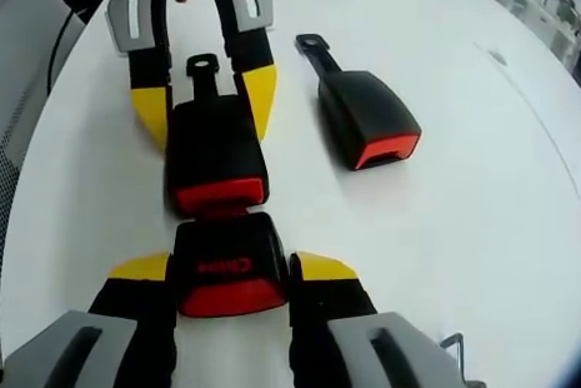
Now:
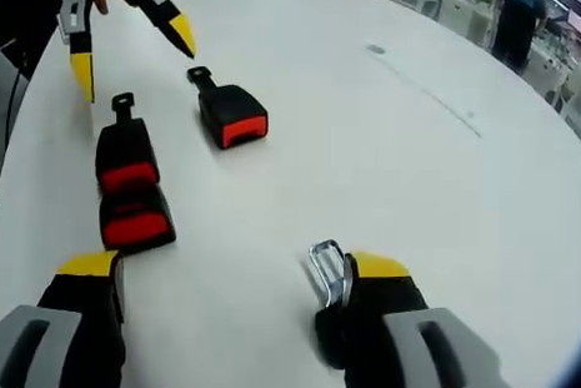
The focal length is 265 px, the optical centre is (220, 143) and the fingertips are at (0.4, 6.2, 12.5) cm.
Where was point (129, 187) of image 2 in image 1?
[223, 214]
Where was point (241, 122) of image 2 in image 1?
[390, 139]
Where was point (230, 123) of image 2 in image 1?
[375, 139]
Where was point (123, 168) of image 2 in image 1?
[215, 183]
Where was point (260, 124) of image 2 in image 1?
[410, 144]
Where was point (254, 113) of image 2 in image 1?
[407, 129]
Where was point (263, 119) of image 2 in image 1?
[415, 139]
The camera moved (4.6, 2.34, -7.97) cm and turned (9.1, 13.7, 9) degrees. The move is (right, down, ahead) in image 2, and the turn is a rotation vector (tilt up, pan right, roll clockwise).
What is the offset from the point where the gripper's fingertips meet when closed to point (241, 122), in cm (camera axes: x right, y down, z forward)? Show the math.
Same point in image 1: (390, 139)
Lens distortion: too large to triangulate
Estimated depth: about 22.7 cm
Right of the camera = (x - centre x) * depth / focal length = (241 - 220) * 22.7 / 265 = 1.8 cm
Down from the camera = (y - centre y) * depth / focal length = (122 - 143) * 22.7 / 265 = -1.8 cm
From the fingertips = (right, down, depth) - fingertips = (1.8, -1.8, 22.7) - (0.4, 6.2, 12.5) = (1.4, -8.0, 10.2) cm
Would closing now pinch that exact spot? no
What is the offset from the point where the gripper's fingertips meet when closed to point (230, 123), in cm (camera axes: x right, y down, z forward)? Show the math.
Same point in image 1: (375, 139)
Lens distortion: too large to triangulate
Estimated depth: about 22.4 cm
Right of the camera = (x - centre x) * depth / focal length = (230 - 220) * 22.4 / 265 = 0.8 cm
Down from the camera = (y - centre y) * depth / focal length = (123 - 143) * 22.4 / 265 = -1.7 cm
From the fingertips = (right, down, depth) - fingertips = (0.8, -1.7, 22.4) - (0.4, 6.2, 12.5) = (0.4, -7.9, 9.9) cm
Would closing now pinch that exact spot? no
